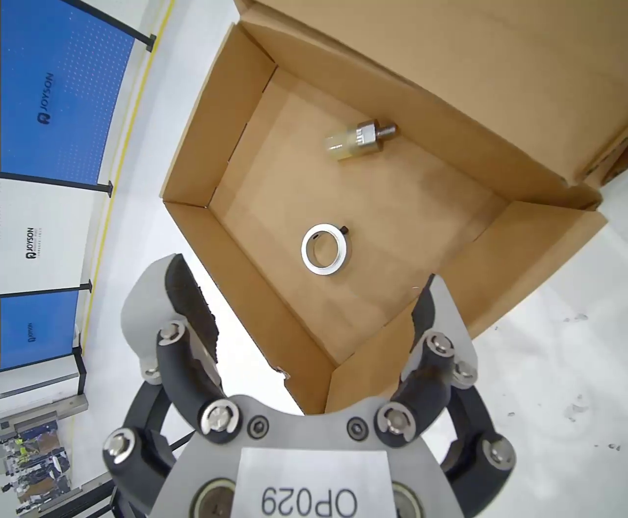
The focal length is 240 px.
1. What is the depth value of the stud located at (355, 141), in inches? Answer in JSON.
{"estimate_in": 7.7}
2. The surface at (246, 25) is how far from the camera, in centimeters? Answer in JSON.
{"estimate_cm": 20.8}
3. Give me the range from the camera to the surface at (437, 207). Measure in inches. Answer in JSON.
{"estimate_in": 7.1}
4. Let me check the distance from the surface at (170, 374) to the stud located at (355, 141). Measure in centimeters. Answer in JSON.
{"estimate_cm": 20.5}
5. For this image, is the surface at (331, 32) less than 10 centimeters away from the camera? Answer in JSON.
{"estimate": false}
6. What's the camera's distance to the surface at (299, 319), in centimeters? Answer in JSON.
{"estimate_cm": 25.2}
